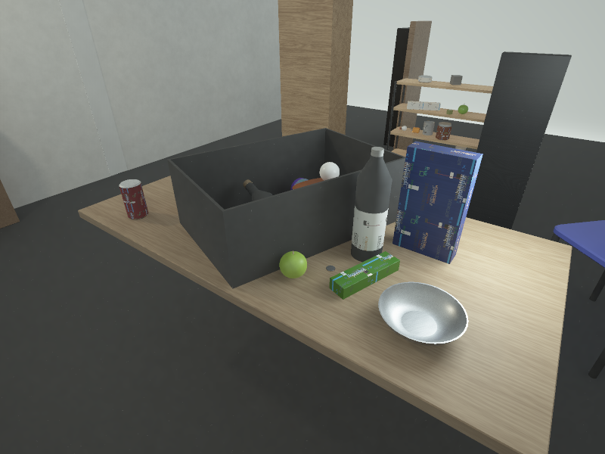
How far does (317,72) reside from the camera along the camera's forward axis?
2.693 meters

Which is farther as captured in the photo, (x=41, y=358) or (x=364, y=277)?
(x=41, y=358)

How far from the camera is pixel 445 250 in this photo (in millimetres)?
973

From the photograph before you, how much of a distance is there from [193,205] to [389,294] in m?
0.559

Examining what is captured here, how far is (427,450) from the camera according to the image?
1175 millimetres

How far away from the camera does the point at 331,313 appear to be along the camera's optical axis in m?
0.822

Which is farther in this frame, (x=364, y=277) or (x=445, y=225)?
(x=445, y=225)

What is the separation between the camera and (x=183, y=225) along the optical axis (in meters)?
1.146

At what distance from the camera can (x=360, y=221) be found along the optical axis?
3.075 feet

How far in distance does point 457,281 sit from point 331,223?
0.361 metres

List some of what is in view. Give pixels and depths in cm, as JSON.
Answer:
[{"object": "box", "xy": [435, 199], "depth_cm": 93.1}, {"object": "can", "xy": [134, 199], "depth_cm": 115.8}, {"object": "ball", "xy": [329, 171], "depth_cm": 115.8}]

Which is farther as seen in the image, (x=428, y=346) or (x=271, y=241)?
(x=271, y=241)

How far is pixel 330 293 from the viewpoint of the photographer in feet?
2.895

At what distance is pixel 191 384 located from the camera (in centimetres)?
138.6

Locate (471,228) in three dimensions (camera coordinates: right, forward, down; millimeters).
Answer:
(544, 1150, 4)

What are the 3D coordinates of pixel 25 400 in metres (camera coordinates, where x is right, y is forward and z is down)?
(-1.030, 1.327, 0.645)

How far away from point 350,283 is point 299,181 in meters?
0.515

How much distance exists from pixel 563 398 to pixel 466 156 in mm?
1109
